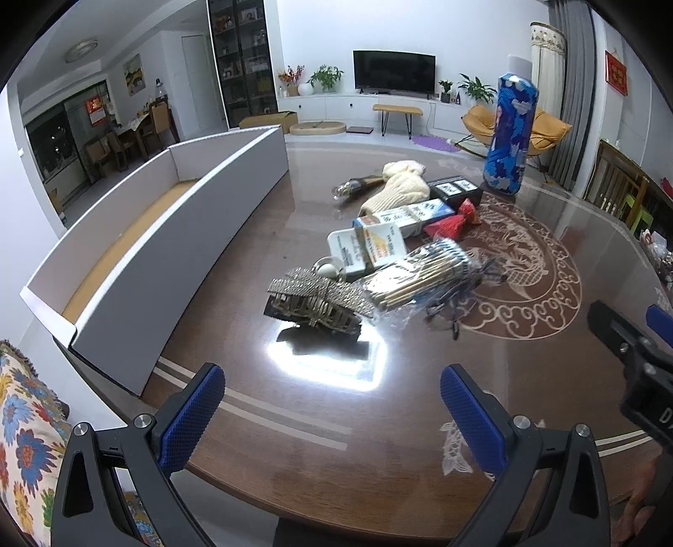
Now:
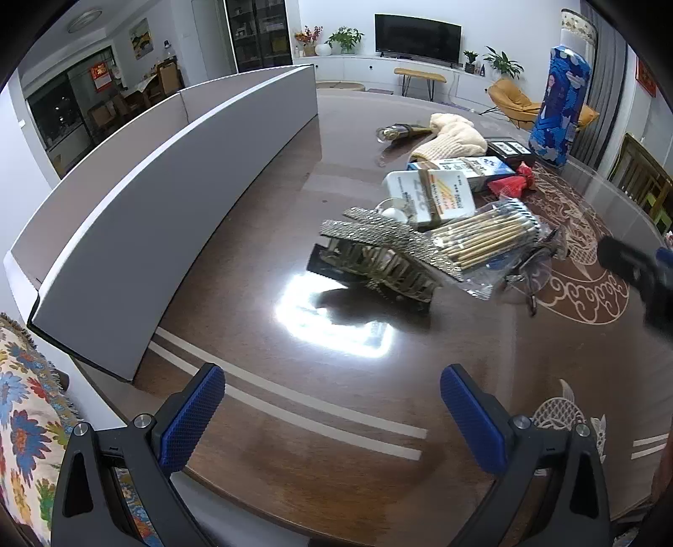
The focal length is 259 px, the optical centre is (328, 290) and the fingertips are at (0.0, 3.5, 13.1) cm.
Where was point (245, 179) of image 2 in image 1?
[225, 239]
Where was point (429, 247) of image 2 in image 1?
[346, 294]
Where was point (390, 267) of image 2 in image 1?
[321, 310]
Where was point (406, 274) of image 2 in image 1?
[333, 314]
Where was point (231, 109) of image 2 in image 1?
[214, 180]
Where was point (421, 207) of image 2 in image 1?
[357, 258]
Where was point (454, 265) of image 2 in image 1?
[368, 306]
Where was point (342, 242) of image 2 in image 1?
[283, 295]
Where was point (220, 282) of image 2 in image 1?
[206, 324]
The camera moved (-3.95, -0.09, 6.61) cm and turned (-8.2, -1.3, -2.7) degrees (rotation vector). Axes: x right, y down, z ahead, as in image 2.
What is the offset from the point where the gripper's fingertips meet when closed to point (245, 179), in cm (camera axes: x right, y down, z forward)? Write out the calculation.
Match in image 1: (225, 239)
Lens distortion: too large to triangulate
Estimated depth ≈ 25.8 cm
Right of the camera ≈ -9.2 cm
Down from the camera ≈ -12.4 cm
Offset = (right, down, depth) - fingertips = (-9.2, -12.4, 25.8) - (0.0, 3.5, 13.1) = (-9.2, -15.9, 12.7) cm
Is that point where the fingertips would close? no
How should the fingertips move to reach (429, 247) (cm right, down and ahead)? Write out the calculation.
Match in image 1: (346, 294)
Lens distortion: too large to triangulate
Estimated depth ≈ 14.9 cm
Right of the camera ≈ 6.2 cm
Down from the camera ≈ -2.7 cm
Offset = (right, down, depth) - fingertips = (6.2, -2.7, 14.9) - (0.0, 3.5, 13.1) = (6.2, -6.2, 1.8) cm
Is that point where the fingertips would close? no
